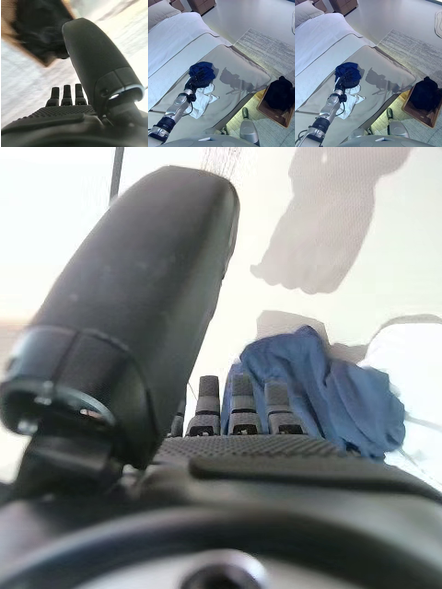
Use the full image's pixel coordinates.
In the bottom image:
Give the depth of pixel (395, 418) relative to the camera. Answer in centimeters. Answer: Somewhere near 31.1 cm.
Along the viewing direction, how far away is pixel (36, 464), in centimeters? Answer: I'd say 5.9 cm.
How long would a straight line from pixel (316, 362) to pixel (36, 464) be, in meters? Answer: It's about 0.338 m.
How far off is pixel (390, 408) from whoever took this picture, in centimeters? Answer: 31.2 cm, roughly.
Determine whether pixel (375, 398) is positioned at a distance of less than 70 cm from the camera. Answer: yes
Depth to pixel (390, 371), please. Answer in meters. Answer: It's roughly 0.330 m from the lens.
